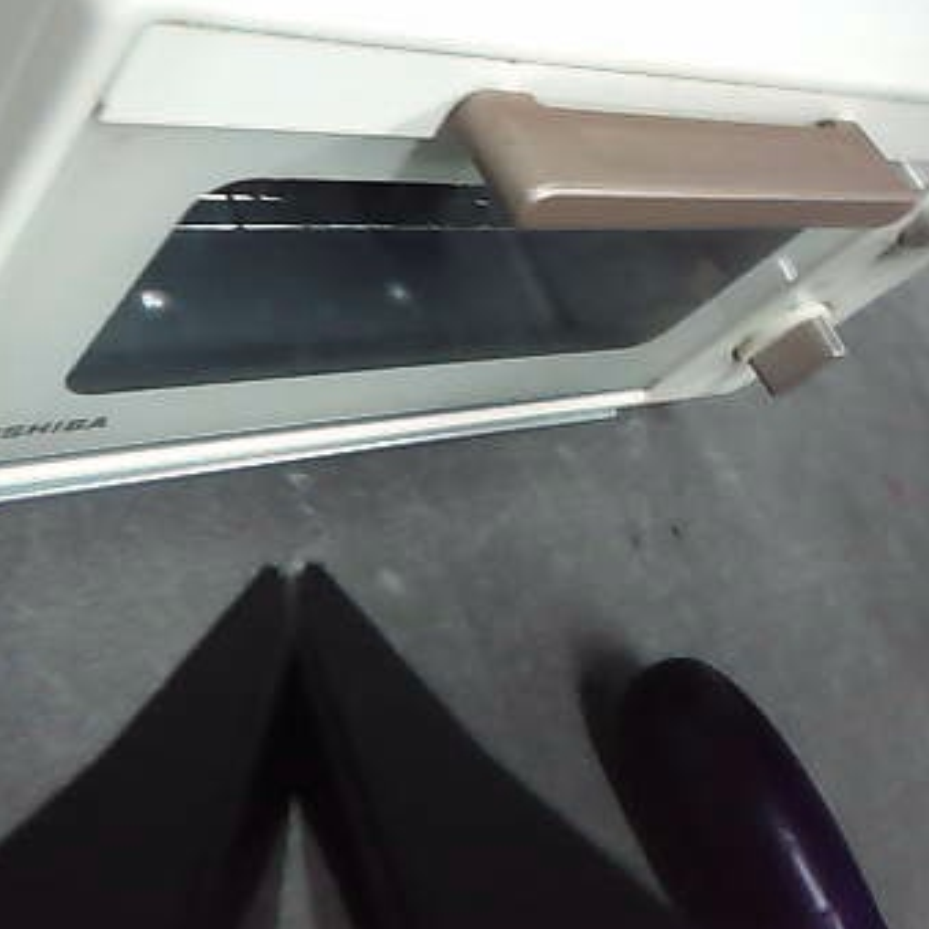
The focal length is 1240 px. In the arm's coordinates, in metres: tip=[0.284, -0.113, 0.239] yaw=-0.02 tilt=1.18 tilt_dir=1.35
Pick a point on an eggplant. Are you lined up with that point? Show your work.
Eggplant: pixel (746, 807)
Spot straight below the gripper: below the image
Gap right in the image ≈ 0.227 m
Gap up in the image ≈ 0.084 m
Image right, in the arm's axes = (cos(yaw), sin(yaw)) = (cos(-0.02), sin(-0.02)) = (1.000, -0.020)
Image up, in the arm's axes = (-sin(yaw), cos(yaw)) = (0.020, 1.000)
Move = gap right * image right + gap up * image up = 0.227 * (1.000, -0.020) + 0.084 * (0.020, 1.000) = (0.229, 0.079) m
New position = tip + move = (0.284, -0.113) + (0.229, 0.079) = (0.513, -0.034) m
Length of the move = sqrt(0.229^2 + 0.079^2) = 0.242 m
Lined up (within 0.02 m)? 0.242 >= 0.02, so no
